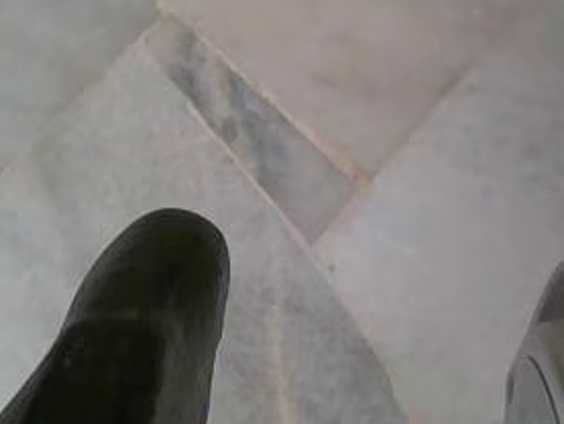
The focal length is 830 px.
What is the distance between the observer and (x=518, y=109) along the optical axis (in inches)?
22.52

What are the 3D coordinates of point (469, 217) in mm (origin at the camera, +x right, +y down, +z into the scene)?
(129, 3, 564)

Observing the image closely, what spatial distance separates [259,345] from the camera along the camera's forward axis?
57.4 centimetres

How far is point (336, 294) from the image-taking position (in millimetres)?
571

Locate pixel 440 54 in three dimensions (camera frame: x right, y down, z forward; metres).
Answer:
(0.113, -0.113, 0.588)

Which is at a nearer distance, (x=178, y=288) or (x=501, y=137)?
(x=178, y=288)

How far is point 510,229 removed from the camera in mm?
558

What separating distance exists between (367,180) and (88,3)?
25.2 cm

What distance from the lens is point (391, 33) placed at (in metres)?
0.597

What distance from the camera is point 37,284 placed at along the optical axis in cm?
60.9

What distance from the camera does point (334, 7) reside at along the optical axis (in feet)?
1.991

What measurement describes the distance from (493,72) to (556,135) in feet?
0.208

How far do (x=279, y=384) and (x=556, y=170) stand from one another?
9.50 inches

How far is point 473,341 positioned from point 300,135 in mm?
189

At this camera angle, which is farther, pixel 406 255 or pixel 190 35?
pixel 190 35

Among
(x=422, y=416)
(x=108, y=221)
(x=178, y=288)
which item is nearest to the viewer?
(x=178, y=288)

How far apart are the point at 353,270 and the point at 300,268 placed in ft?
0.122

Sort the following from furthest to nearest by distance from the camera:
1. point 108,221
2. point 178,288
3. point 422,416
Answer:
point 108,221 → point 422,416 → point 178,288

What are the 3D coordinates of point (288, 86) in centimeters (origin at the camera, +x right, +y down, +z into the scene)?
(0.4, -9.0, 60.2)

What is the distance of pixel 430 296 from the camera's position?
559mm

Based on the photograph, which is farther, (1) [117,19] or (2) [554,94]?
(1) [117,19]

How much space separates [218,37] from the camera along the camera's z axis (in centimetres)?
61.7

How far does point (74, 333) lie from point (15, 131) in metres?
0.590
